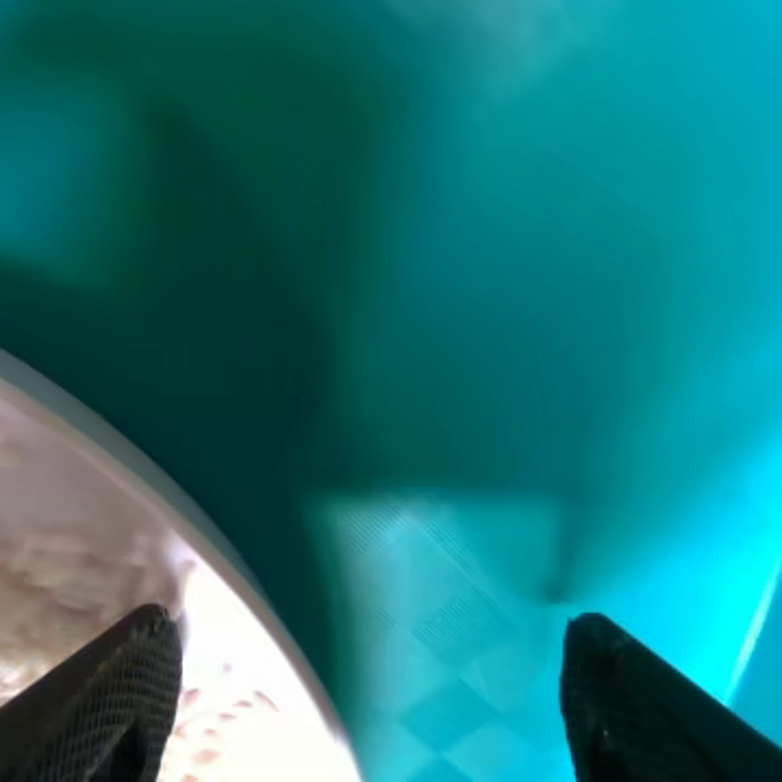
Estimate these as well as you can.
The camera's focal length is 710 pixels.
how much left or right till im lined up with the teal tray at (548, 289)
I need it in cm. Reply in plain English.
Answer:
It comes to 2.2cm to the right.
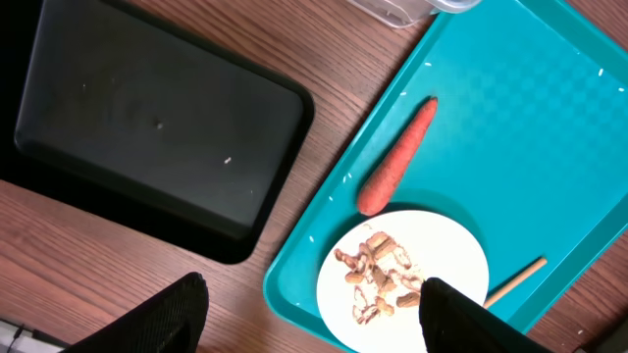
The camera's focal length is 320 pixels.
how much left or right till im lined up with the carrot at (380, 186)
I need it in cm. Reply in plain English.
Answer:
It comes to 6.3cm to the right.
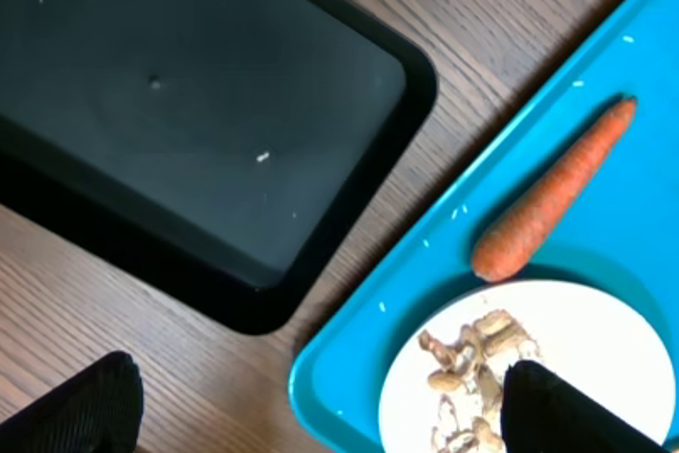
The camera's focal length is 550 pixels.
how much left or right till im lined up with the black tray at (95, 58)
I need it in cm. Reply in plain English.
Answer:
It comes to 12.9cm to the left.
